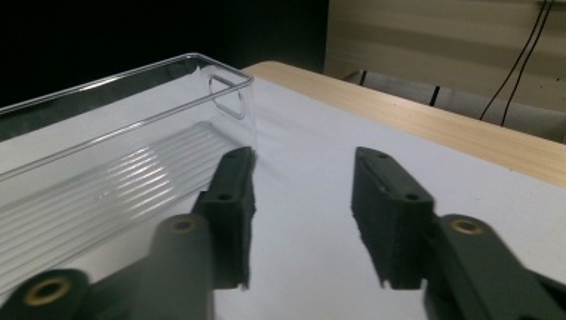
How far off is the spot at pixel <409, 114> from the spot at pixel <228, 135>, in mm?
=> The straight-line distance between the spot at pixel <228, 135> and the spot at pixel <409, 114> is 217 millimeters.
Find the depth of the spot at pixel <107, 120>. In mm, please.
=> From the lens, the spot at pixel <107, 120> is about 267 millimeters away.
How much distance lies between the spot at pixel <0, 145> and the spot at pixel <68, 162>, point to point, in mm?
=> The 3D distance between the spot at pixel <0, 145> and the spot at pixel <68, 162> comes to 98 millimeters.
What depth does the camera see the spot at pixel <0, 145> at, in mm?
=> The estimated depth of the spot at pixel <0, 145> from the camera is 225 millimeters.
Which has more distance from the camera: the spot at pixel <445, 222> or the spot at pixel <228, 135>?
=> Comparing the spot at pixel <228, 135> with the spot at pixel <445, 222>, the object at greater depth is the spot at pixel <228, 135>.
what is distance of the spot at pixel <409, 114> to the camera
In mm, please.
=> From the look of it, the spot at pixel <409, 114> is 359 millimeters from the camera.
